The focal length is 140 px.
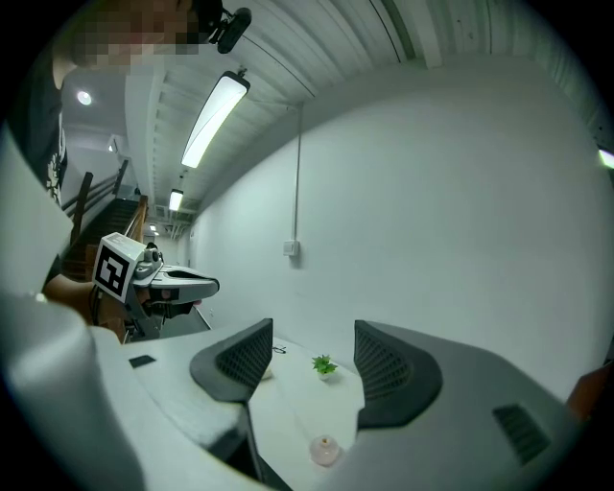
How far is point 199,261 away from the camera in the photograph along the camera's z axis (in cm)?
236.2

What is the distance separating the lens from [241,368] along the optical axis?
0.221ft

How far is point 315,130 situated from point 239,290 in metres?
1.452

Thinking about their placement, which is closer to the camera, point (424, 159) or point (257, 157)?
point (424, 159)

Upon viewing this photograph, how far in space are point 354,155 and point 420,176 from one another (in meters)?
0.349

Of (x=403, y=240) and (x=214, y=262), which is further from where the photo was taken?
(x=214, y=262)

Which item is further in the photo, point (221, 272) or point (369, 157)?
point (221, 272)

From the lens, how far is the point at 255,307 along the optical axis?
105.9 centimetres

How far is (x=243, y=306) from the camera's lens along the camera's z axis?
1185 millimetres

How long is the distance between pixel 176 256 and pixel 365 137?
6380mm

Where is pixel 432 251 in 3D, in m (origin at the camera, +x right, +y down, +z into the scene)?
(0.457, 0.017, 0.438)

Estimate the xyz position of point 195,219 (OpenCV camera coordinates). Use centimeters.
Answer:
(-284.1, -70.5, 307.6)

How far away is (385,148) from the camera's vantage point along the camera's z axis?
1.854ft

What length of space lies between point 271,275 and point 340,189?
2.275 ft

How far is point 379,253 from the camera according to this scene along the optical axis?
0.563 m

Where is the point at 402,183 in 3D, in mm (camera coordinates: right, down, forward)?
(397, -267, 518)

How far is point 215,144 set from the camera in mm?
1395

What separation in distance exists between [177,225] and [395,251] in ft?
18.769

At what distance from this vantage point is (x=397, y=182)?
53.1 cm

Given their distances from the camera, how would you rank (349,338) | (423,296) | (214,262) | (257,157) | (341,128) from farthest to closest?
(214,262) > (257,157) > (341,128) > (349,338) > (423,296)

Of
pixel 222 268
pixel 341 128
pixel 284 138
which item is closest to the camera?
pixel 341 128

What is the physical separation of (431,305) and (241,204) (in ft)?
5.338

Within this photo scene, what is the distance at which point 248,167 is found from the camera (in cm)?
140.4
